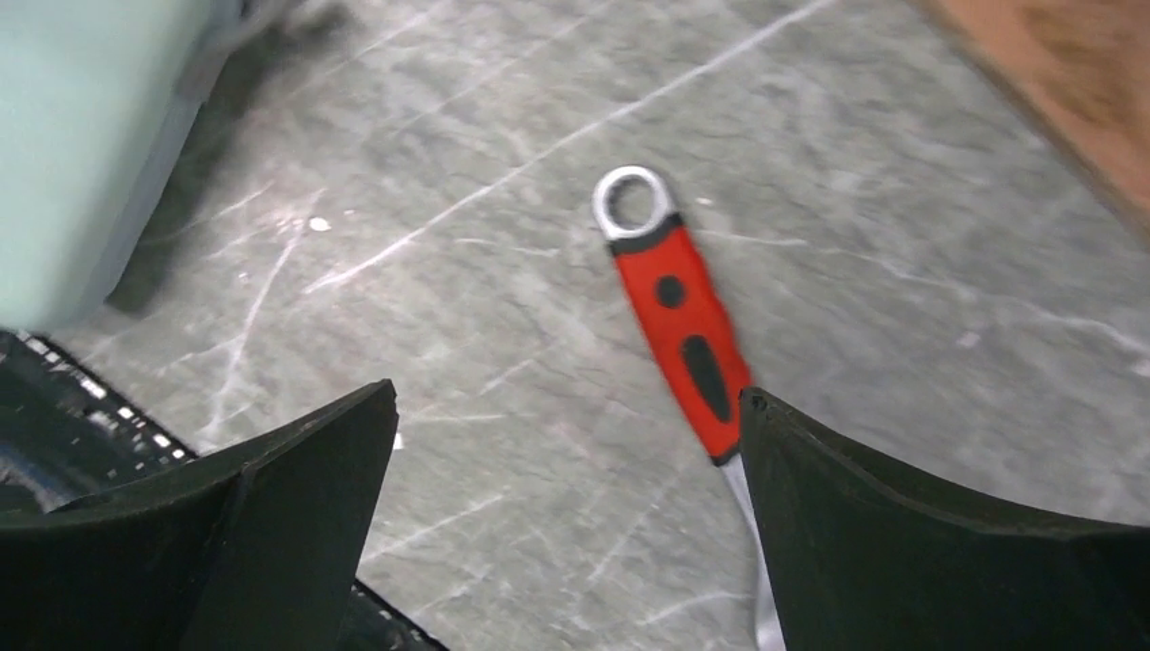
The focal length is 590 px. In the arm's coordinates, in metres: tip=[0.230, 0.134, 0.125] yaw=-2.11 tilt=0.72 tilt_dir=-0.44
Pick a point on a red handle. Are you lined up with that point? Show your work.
Red handle: pixel (681, 312)
Going straight down, the gripper lands at: (598, 324)
Offset right in the image ≈ 0.036 m
Offset up in the image ≈ 0.009 m
Image right, in the arm's axes = (cos(yaw), sin(yaw)) = (cos(-2.11), sin(-2.11)) = (-0.513, -0.858)
Image up, in the arm's axes = (-sin(yaw), cos(yaw)) = (0.858, -0.513)
Move = offset right · image right + offset up · image up = 0.036 · (-0.513, -0.858) + 0.009 · (0.858, -0.513) = (-0.011, -0.036) m
New position = tip + move = (0.230, 0.134) + (-0.011, -0.036) = (0.219, 0.098) m
Length of the move = √((-0.011)² + (-0.036)²) = 0.038 m
Lined up (within 0.02 m)? 0.038 ≥ 0.02, so no
